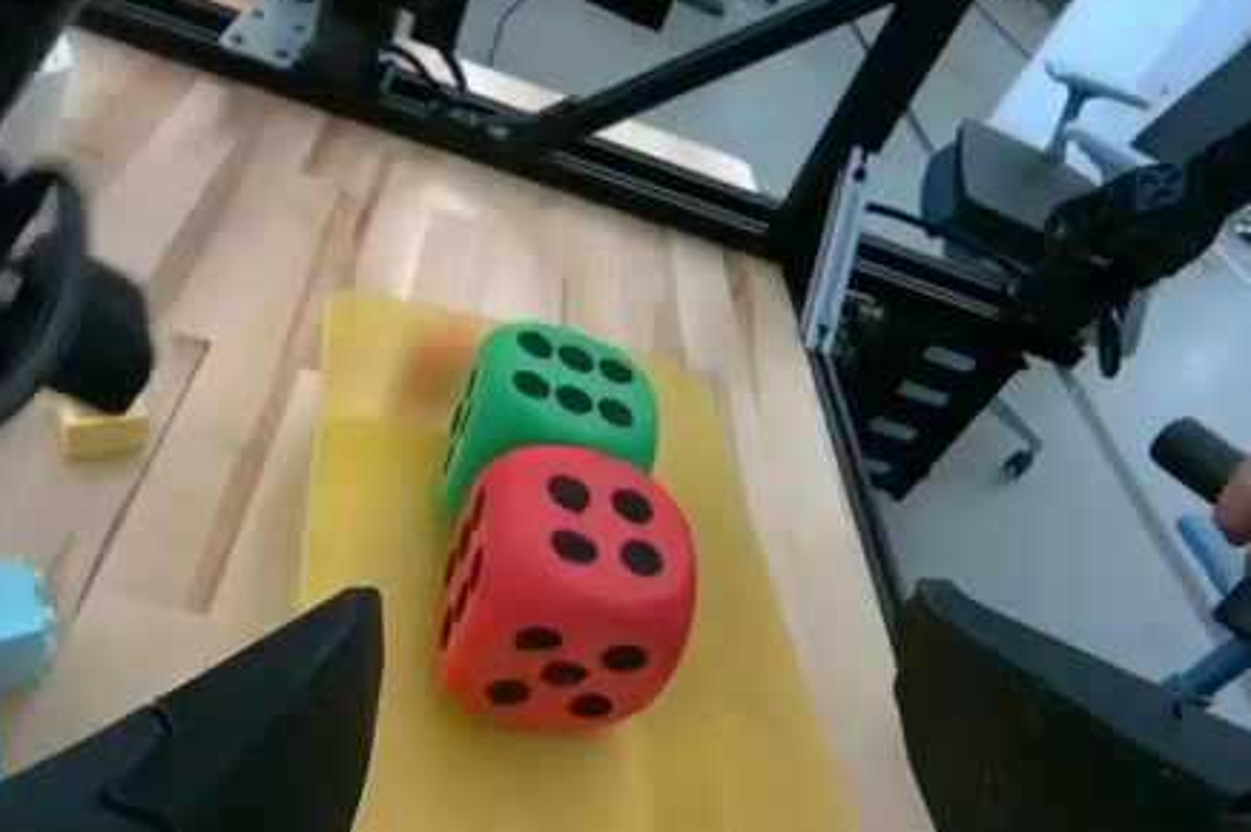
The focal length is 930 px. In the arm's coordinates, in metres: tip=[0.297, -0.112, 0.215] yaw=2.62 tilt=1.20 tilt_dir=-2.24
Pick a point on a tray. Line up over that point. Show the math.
Tray: pixel (569, 796)
Going straight down, the gripper lands: below the image
Error right in the image ≈ 0.081 m
Error up in the image ≈ 0.104 m
Image right, in the arm's axes = (cos(yaw), sin(yaw)) = (cos(2.62), sin(2.62)) = (-0.867, 0.498)
Image up, in the arm's axes = (-sin(yaw), cos(yaw)) = (-0.498, -0.867)
Move = error right * image right + error up * image up = 0.081 * (-0.867, 0.498) + 0.104 * (-0.498, -0.867) = (-0.122, -0.050) m
Goal = tip + move = (0.297, -0.112) + (-0.122, -0.050) = (0.175, -0.162) m
Length of the move = sqrt((-0.122)^2 + (-0.050)^2) = 0.132 m
Lined up before moving (within 0.02 m)? 0.132 >= 0.02, so no
